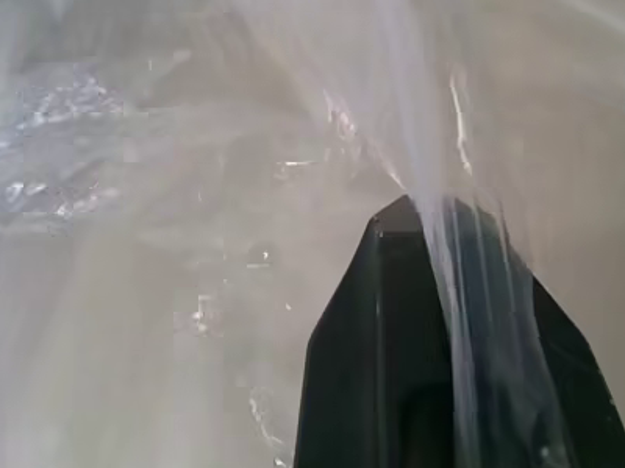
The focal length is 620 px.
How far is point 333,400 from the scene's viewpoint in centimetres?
6.4

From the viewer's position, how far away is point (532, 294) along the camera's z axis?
0.07 meters

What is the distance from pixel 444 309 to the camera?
68mm

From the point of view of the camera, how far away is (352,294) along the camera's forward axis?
7.2cm

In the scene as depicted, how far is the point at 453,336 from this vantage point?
0.07 m

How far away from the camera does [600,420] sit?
0.06 metres

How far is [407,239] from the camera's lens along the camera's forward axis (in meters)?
0.08
